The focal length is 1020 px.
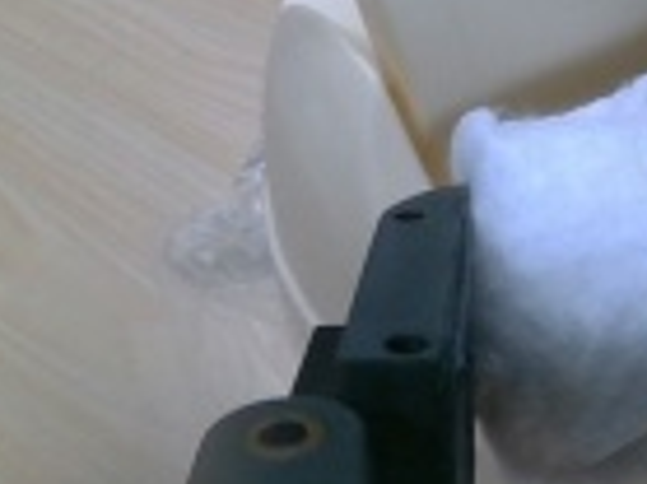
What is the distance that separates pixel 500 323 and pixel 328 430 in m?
0.026

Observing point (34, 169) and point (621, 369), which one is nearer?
point (621, 369)

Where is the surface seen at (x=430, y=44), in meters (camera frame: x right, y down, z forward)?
(0.015, -0.026, 0.134)

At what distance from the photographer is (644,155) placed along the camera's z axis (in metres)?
0.094

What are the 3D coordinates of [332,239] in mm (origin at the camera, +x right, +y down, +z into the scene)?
(2, 0, 149)

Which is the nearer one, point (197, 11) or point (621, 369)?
point (621, 369)

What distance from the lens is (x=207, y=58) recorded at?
1.495 ft

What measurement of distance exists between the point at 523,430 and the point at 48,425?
0.904ft

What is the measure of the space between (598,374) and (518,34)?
0.061 m

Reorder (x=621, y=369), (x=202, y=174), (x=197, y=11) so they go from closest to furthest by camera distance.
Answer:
(x=621, y=369)
(x=202, y=174)
(x=197, y=11)

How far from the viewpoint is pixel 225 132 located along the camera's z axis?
0.419 metres

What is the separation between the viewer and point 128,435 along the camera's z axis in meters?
0.333

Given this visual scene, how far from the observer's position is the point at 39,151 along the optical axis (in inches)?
17.29

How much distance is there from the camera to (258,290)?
358mm

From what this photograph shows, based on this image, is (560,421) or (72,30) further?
(72,30)

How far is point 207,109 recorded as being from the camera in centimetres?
43.1

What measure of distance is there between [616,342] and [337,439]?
3.1 centimetres

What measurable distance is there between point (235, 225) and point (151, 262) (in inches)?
1.28

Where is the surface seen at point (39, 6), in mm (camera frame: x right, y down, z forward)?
(-133, -114, 515)

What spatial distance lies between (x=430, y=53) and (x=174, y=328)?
0.238 m

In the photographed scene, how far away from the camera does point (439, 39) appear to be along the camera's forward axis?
13.4 centimetres

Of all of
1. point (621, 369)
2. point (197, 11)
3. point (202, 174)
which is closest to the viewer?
point (621, 369)

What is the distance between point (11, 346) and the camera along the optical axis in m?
0.370
